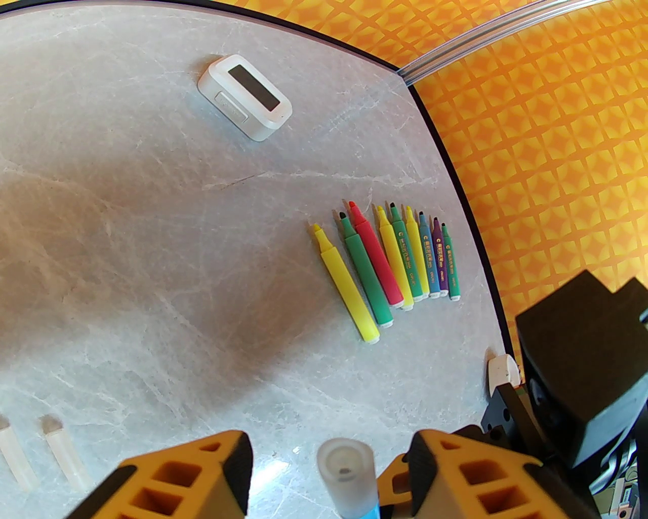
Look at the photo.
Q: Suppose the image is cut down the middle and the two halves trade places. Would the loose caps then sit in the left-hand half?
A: no
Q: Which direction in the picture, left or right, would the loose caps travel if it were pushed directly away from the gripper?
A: left
